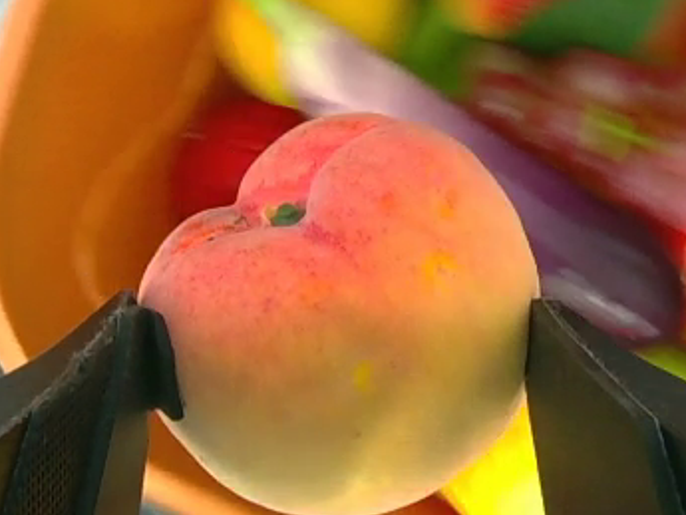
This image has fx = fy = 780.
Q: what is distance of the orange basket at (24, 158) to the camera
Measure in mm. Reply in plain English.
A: The estimated depth of the orange basket at (24, 158) from the camera is 217 mm.
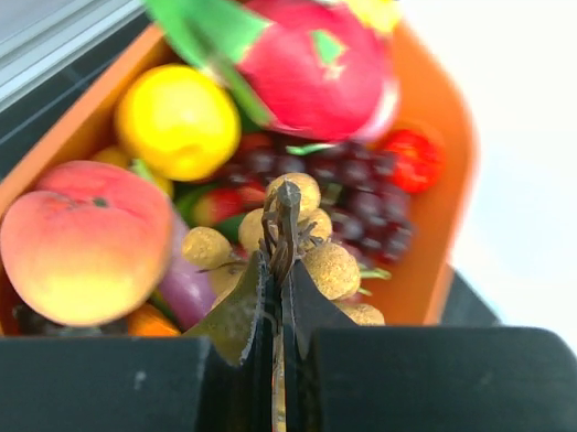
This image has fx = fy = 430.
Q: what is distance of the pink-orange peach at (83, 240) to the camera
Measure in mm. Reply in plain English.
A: The estimated depth of the pink-orange peach at (83, 240) from the camera is 183 mm.
